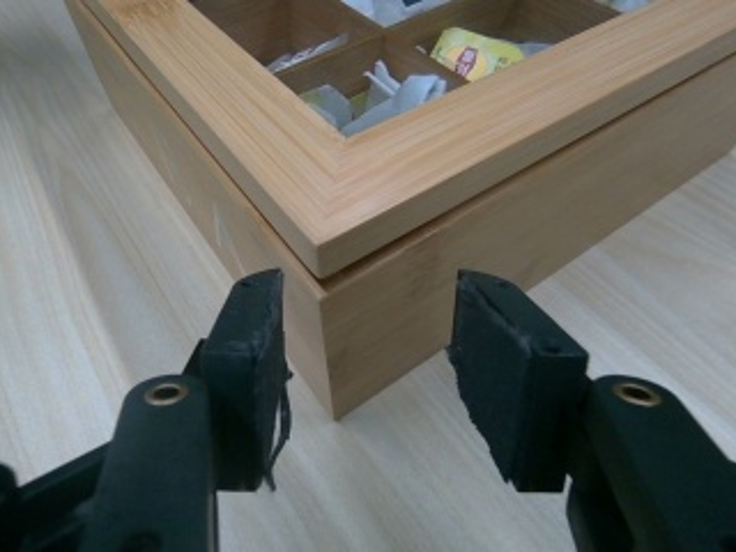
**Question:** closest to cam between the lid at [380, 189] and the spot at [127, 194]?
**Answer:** Looks like the lid at [380, 189].

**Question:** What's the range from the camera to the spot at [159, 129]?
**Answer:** Maybe 17.6 cm.

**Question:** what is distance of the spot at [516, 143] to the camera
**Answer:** 11.7 cm from the camera.

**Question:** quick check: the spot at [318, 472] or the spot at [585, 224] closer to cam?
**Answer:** The spot at [318, 472] is nearer.

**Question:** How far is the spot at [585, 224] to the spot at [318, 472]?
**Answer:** Around 12.9 cm, point to point.

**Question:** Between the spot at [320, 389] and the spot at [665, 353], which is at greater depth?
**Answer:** The spot at [665, 353] lies farther out.

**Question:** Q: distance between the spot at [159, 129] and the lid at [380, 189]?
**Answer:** approx 11.2 cm

